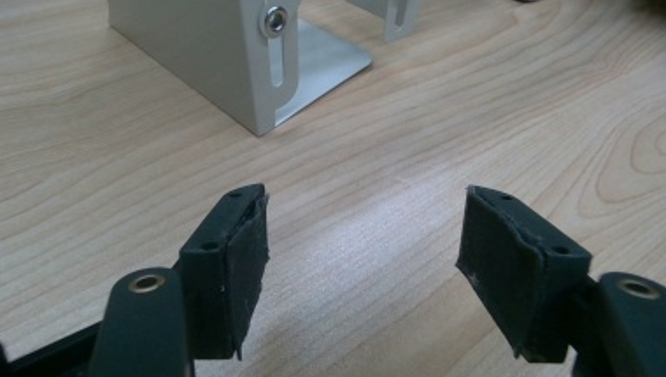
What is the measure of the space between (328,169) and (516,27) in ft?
0.598

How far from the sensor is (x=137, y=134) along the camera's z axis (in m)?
0.166

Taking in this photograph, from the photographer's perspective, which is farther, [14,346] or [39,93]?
[39,93]

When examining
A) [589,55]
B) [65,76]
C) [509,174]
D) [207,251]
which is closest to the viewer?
[207,251]

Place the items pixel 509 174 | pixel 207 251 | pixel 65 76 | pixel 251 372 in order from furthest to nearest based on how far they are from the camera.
pixel 65 76 → pixel 509 174 → pixel 251 372 → pixel 207 251

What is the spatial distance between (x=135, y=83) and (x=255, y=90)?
75mm

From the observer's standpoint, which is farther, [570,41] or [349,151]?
[570,41]

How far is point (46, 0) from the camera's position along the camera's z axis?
0.238 m

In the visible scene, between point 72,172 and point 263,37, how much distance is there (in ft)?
0.307

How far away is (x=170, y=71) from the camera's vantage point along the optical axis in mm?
197

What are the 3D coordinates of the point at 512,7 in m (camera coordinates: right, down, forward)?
(0.127, -0.128, 0.270)

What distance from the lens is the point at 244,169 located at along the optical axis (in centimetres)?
15.7

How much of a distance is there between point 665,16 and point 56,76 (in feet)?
1.282

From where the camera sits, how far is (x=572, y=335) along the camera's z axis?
0.227 feet

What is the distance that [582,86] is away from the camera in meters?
0.211

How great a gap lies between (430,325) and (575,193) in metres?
0.091

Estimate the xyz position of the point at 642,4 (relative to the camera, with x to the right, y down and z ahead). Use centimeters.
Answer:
(23.1, -13.7, 28.6)

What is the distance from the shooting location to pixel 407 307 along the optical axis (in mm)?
123

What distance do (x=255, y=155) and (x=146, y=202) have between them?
47mm

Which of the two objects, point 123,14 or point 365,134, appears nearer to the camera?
point 365,134

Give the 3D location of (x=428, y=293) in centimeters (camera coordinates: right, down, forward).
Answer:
(3.2, 3.5, 12.6)

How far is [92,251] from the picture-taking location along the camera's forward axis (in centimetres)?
12.8

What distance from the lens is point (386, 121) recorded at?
0.597 ft
